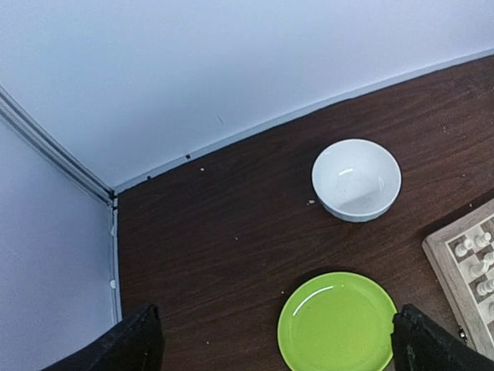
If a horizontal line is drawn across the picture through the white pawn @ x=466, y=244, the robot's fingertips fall below it.
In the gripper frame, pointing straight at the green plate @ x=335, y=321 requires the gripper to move down.
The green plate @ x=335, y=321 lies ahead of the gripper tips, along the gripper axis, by 0.154 metres.
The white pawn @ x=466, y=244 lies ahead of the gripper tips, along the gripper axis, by 0.181 metres.
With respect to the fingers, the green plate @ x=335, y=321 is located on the right.
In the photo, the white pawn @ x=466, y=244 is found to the right of the gripper.
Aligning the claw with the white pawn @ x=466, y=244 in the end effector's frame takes 0.248 metres right and 0.119 metres down.
